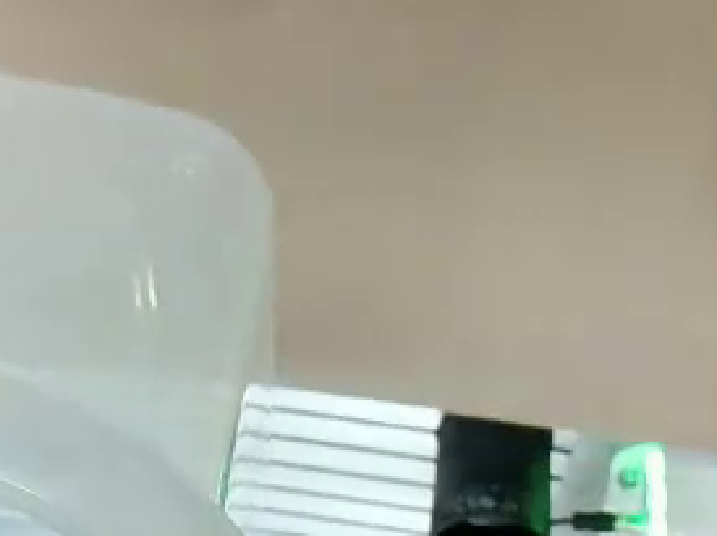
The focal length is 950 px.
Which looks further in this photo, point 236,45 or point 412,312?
point 412,312

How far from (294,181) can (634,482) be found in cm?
34.4

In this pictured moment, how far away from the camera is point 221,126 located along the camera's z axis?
35.1 centimetres

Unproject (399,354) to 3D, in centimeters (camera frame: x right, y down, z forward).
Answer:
(1.8, 3.7, 41.2)

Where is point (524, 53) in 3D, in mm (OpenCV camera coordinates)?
(58, -75, 320)

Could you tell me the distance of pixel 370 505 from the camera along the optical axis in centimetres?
70.1

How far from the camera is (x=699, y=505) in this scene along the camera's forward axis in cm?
53.3

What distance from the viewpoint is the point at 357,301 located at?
397 mm

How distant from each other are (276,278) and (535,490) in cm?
27.3

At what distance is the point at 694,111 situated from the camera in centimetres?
32.3

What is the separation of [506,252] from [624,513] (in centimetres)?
30.4

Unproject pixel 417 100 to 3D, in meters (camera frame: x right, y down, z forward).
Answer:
(0.022, -0.060, 0.336)

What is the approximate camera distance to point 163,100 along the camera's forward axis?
34.9 centimetres

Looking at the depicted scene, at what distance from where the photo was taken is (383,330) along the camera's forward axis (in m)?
0.405

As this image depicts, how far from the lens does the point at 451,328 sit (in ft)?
1.310

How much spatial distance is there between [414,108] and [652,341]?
0.143 meters

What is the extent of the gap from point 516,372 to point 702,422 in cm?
9.2

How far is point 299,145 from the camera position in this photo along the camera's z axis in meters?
0.353

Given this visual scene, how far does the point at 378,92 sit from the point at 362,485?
0.416 meters
